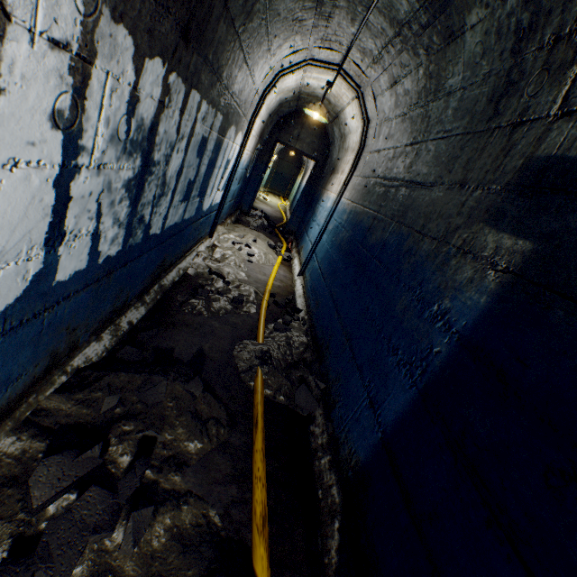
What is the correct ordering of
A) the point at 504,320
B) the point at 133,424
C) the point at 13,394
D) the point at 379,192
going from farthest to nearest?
the point at 379,192, the point at 133,424, the point at 13,394, the point at 504,320

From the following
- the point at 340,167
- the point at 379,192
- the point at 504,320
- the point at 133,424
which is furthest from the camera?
the point at 340,167

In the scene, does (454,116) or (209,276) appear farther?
(209,276)

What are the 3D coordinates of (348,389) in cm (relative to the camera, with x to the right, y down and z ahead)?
(42, 71, 203)

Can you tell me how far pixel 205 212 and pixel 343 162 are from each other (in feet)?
10.2

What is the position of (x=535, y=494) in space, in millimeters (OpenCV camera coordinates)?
(704, 586, 820)

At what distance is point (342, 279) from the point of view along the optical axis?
303 cm

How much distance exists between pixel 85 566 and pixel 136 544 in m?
0.17

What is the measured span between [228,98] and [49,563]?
124 inches

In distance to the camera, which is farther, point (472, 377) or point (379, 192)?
point (379, 192)

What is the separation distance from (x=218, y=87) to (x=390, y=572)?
10.0 ft

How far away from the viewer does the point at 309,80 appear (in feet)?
15.6

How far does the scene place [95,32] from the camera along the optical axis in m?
0.90

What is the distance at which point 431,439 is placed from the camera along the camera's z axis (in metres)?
1.22

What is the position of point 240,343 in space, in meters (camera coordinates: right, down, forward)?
(-0.45, 0.52, 2.72)

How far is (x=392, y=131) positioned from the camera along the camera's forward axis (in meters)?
3.24

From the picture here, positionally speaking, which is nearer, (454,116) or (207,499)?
(207,499)

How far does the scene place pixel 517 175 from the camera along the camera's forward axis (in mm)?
1346

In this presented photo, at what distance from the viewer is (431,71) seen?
2367mm

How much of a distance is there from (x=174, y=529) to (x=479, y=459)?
129 cm

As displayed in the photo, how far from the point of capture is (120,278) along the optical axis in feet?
6.20

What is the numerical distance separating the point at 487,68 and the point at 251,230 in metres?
5.30

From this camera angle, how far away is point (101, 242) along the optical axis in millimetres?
1469
